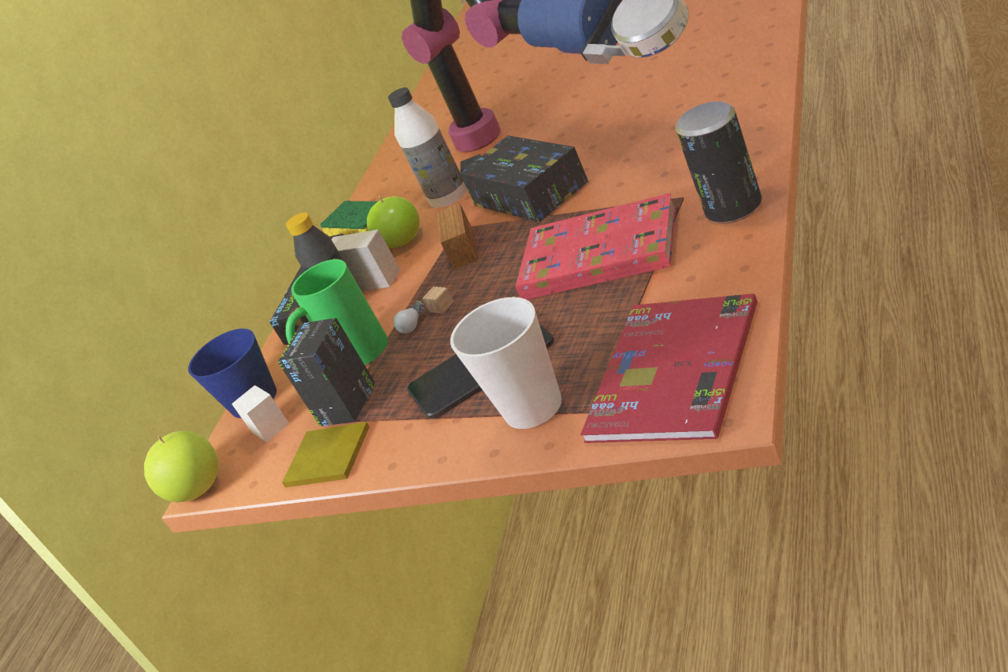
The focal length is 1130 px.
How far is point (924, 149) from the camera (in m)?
2.939
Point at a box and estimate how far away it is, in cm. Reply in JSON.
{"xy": [327, 372], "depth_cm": 120.3}
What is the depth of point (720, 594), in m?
2.077
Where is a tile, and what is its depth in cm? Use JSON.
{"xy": [326, 455], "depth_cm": 120.2}
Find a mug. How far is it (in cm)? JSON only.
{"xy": [338, 306], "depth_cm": 127.8}
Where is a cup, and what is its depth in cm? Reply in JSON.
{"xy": [511, 366], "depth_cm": 105.7}
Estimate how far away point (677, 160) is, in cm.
141.8
